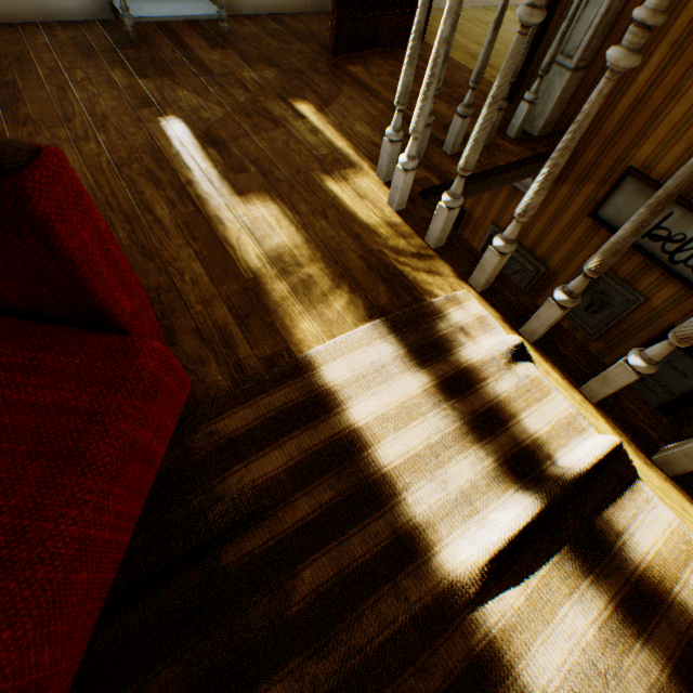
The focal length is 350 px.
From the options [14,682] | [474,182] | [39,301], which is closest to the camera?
[14,682]

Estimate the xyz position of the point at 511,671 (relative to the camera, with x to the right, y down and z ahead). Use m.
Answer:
(0.43, 0.85, 0.91)

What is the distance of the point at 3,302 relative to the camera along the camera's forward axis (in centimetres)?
72

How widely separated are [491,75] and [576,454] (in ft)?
12.2

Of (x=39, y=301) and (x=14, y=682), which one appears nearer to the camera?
(x=14, y=682)

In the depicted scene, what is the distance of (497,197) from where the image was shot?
3510 mm

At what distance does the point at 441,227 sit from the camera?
1.73m

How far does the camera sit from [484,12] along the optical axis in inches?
181

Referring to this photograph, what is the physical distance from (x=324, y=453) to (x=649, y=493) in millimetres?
1158

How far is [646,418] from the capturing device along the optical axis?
1.42m

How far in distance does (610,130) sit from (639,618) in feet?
9.97

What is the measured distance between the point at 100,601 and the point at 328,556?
56 cm

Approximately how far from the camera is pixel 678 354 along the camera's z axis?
108 inches

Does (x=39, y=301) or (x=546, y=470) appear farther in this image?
(x=546, y=470)

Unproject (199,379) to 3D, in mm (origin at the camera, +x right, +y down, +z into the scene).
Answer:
(-538, 121, 1271)

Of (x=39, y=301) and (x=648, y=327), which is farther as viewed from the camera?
(x=648, y=327)

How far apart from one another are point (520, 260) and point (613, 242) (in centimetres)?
262

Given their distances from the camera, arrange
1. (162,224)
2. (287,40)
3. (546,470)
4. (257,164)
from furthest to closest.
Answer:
(287,40) → (257,164) → (162,224) → (546,470)

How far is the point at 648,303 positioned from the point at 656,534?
7.78 feet

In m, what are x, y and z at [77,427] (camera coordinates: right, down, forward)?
(-0.48, 0.14, 0.61)

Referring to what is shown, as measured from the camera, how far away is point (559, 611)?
3.27 feet

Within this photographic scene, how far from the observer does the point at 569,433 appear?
4.31 feet

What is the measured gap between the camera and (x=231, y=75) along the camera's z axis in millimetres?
2650
